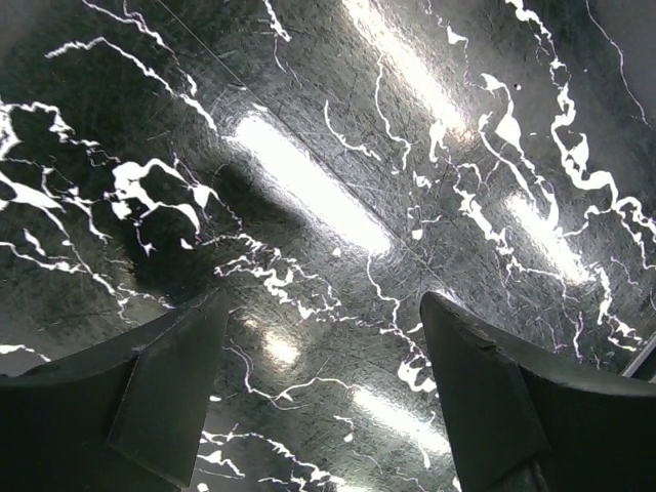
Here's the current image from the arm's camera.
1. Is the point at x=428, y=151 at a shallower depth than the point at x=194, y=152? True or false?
False.
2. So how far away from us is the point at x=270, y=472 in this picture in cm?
24.0
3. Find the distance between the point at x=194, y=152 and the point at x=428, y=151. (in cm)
12.0
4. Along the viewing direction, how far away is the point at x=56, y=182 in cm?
16.0
